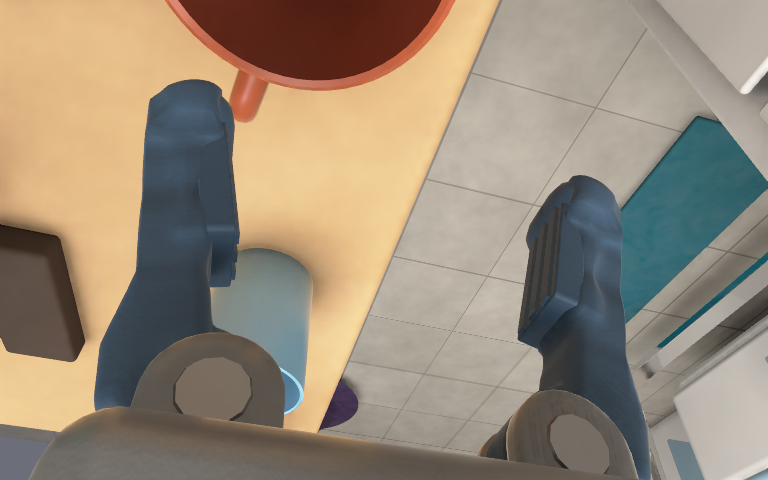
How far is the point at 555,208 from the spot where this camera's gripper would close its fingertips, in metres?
0.04

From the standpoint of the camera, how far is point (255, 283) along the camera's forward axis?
0.31 m

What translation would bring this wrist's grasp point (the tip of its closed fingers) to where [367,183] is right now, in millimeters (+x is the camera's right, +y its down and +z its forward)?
(-12, -16, 177)

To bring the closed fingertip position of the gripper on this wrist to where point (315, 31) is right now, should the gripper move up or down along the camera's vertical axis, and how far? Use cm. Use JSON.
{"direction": "up", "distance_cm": 5.7}

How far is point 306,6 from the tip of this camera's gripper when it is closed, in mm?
109

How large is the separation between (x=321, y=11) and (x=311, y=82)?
51mm

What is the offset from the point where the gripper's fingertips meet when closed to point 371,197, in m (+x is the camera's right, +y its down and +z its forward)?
(-0.010, -0.008, 0.184)

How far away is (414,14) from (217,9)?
0.203 feet

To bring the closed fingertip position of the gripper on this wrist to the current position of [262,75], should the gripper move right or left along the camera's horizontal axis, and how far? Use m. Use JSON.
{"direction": "left", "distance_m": 0.040}

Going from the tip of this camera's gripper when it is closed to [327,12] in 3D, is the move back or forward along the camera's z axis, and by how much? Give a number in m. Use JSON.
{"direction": "forward", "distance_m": 0.074}

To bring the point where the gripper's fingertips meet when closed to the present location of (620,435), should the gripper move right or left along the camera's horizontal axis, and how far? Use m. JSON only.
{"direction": "right", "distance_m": 0.032}

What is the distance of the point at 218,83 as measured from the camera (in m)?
0.26

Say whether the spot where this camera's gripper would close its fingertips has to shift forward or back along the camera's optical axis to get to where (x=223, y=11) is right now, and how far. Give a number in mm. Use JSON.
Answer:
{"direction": "forward", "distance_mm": 42}

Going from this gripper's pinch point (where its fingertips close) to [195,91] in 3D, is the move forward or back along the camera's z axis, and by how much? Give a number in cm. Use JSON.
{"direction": "back", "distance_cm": 2.2}

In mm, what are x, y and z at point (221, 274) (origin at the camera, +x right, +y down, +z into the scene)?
(-29, 6, 92)

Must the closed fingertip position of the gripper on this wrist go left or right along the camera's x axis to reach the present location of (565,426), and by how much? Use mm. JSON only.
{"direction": "right", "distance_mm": 23}

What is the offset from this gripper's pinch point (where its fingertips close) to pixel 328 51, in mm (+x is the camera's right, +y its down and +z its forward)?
(-21, -47, 53)

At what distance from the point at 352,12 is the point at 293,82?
52 mm

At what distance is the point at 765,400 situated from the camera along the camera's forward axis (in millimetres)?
1342

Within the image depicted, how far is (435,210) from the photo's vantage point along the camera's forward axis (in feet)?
4.54
